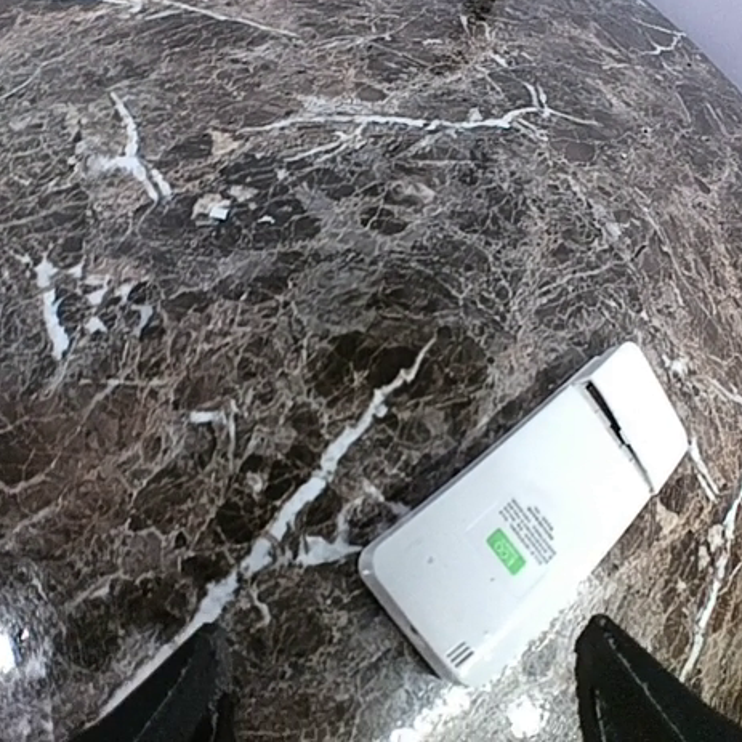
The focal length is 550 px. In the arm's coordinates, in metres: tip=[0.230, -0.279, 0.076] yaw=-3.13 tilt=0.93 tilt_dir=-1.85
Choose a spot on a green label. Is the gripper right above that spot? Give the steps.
Green label: pixel (497, 540)
Going straight down, the gripper lands at: (327, 637)
Error right in the picture ≈ 0.048 m
Error up in the picture ≈ 0.028 m
Picture right, in the arm's axes = (cos(yaw), sin(yaw)) = (cos(-3.13), sin(-3.13)) = (-1.000, -0.012)
Picture up, in the arm's axes = (-sin(yaw), cos(yaw)) = (0.012, -1.000)
Move = error right × picture right + error up × picture up = 0.048 × (-1.000, -0.012) + 0.028 × (0.012, -1.000) = (-0.048, -0.029) m
New position = tip + move = (0.230, -0.279) + (-0.048, -0.029) = (0.182, -0.308) m
Length of the move = √((-0.048)² + (-0.029)²) = 0.056 m
Lined up (within 0.02 m)? 0.056 ≥ 0.02, so no
